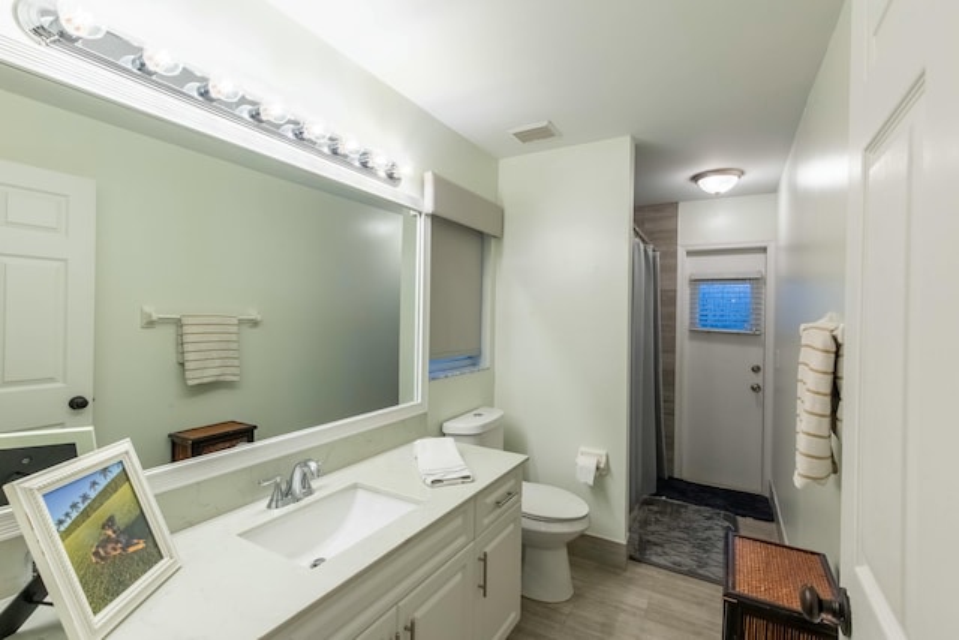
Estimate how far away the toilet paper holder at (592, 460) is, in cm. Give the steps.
Endpoints: (574, 461), (608, 461)
Real size ≈ 19.4 cm
Apparent size = 608 - 574 = 34 px
Focal length ≈ 440 px
Distance = focal length * real size / apparent size = 440 * 19.4 / 34 = 251.1 cm
